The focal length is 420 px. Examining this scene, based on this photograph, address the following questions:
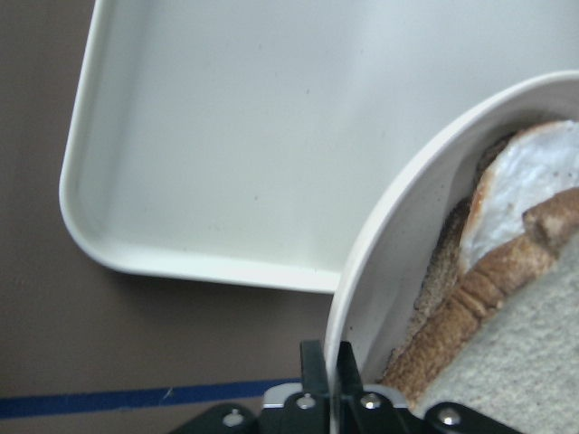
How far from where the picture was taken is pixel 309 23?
0.711ft

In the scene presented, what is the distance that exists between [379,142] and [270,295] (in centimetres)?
11.1

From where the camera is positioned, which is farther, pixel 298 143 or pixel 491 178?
pixel 298 143

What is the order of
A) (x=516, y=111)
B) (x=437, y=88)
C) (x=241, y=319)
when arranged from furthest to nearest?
(x=437, y=88) → (x=241, y=319) → (x=516, y=111)

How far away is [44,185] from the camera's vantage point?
177 millimetres

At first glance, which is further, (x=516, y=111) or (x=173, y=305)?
(x=173, y=305)

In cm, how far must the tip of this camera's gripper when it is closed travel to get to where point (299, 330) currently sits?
9.2

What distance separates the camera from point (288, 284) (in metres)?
0.240

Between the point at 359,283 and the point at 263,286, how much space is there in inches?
3.03

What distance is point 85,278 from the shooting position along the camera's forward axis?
191 millimetres

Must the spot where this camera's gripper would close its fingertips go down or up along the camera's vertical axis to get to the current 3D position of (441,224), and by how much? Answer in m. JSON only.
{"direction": "up", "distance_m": 0.055}

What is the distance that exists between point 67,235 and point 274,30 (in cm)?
13.8

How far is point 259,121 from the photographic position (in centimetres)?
21.4

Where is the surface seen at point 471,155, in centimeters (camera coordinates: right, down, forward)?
(7.2, -2.5, 16.9)

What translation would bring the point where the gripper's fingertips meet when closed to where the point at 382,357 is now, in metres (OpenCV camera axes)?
(0.027, 0.003, 0.023)

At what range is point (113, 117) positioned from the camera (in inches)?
7.21

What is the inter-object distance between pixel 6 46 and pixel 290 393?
16.7 centimetres

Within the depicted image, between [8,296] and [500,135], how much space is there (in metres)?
0.216

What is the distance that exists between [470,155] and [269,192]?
0.333 ft

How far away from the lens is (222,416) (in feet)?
0.344

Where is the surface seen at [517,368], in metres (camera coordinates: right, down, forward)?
(0.098, 0.065, 0.181)

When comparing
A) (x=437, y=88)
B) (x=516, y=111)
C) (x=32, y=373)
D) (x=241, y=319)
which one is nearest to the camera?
(x=516, y=111)

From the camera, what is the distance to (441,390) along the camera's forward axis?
0.574ft

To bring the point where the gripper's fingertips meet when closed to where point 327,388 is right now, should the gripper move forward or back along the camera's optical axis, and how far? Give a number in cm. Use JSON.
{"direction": "back", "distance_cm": 3.6}

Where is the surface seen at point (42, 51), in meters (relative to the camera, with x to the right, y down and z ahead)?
(-0.100, -0.067, 0.167)

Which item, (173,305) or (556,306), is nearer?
(556,306)

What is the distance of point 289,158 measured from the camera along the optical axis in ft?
0.741
